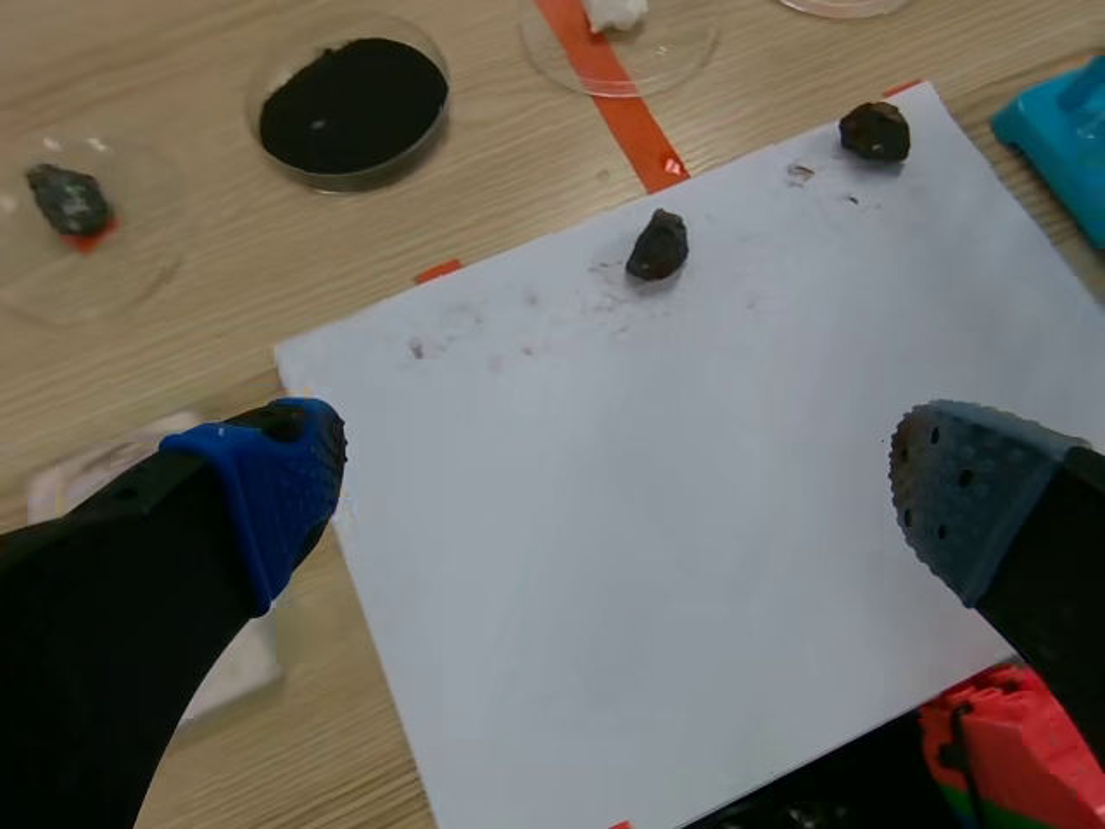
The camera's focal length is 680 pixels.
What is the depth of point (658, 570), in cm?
23.3
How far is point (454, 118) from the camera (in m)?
0.297
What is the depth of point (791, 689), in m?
0.219
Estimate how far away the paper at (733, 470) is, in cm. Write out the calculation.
Real size ≈ 21.1 cm
Edges: (627, 206), (842, 743)
Size in the image = √((842 - 627)² + (743 - 206)²) = 578 px
Distance = focal length × real size / size in the image = 680 × 21.1 / 578 = 24.8 cm
